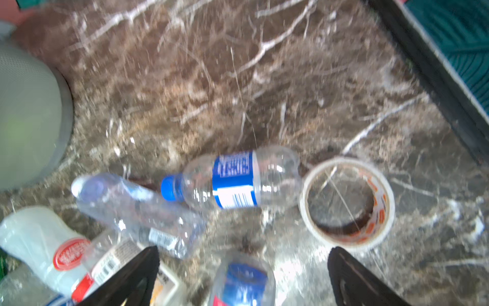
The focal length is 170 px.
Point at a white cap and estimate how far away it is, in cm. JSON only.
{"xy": [77, 185], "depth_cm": 22.8}
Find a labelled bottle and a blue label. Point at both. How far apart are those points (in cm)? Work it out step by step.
Labelled bottle: pixel (248, 179), depth ≈ 16.6 cm
Blue label: pixel (233, 167), depth ≈ 17.3 cm
Offset in the image plane ≈ 1.8 cm
Depth offset = 17.3 − 16.6 = 0.7 cm
Straight-line distance = √(offset in the image plane² + depth offset²) = √(1.8² + 0.7²) = 1.9 cm
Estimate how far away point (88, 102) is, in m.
0.288
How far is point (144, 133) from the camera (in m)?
0.262
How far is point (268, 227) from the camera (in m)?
0.217
